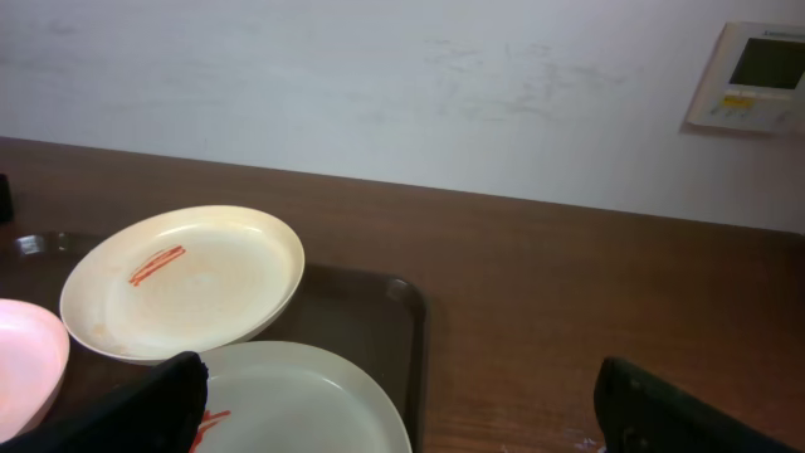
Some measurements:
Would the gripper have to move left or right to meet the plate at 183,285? Left
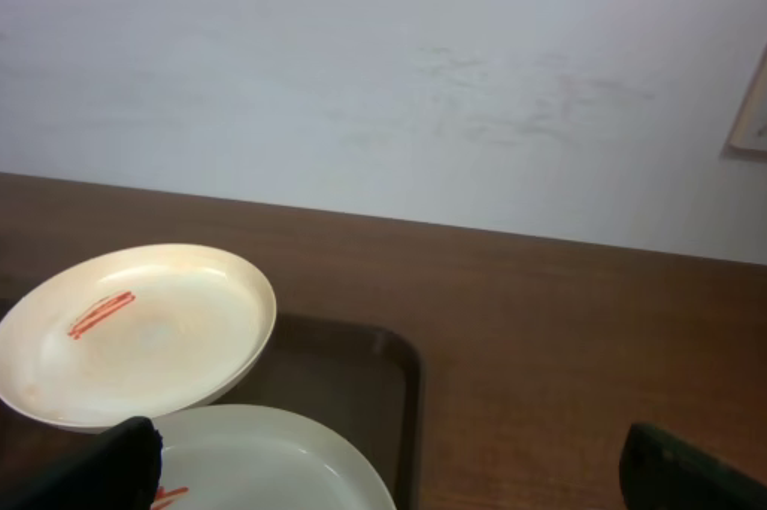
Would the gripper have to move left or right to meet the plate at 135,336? Left
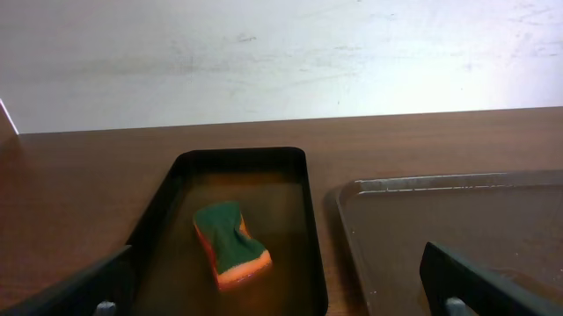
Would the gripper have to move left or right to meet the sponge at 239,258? Left
